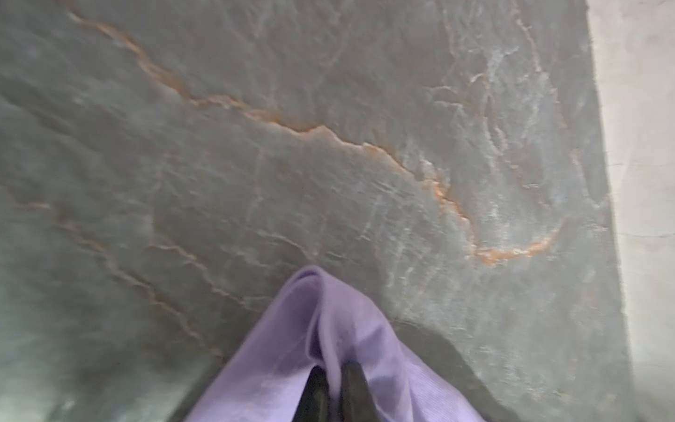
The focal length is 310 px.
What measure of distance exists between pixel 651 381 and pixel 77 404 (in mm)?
603

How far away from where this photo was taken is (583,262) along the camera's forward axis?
0.686 ft

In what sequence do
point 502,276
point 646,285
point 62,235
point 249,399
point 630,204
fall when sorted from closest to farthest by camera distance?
point 62,235 → point 249,399 → point 502,276 → point 630,204 → point 646,285

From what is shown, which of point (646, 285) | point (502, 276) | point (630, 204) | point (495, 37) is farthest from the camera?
point (646, 285)

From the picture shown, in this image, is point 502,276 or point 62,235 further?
point 502,276

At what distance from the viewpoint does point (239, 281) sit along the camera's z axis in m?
0.09

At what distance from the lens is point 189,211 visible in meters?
0.07

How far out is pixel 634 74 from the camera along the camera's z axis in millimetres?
180

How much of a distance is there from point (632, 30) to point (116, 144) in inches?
9.41

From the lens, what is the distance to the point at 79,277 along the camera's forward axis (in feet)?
0.22

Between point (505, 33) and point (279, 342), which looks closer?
point (279, 342)

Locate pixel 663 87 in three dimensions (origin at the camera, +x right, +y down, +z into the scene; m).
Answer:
(0.182, -0.064, 0.175)

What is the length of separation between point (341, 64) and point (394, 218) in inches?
1.98

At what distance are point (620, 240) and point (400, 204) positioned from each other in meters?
0.28

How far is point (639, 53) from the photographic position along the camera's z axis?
0.561 ft

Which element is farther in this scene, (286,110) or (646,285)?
(646,285)

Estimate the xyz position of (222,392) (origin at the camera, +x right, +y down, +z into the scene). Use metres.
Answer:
(-0.032, 0.047, 0.088)

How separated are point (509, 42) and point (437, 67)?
1.63 inches

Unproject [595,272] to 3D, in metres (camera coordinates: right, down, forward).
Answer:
(0.183, 0.041, 0.224)

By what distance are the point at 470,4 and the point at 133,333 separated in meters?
0.14

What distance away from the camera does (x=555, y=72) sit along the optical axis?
0.14 metres

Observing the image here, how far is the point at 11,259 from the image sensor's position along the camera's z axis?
6.0 cm

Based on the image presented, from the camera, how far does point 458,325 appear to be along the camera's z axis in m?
0.15
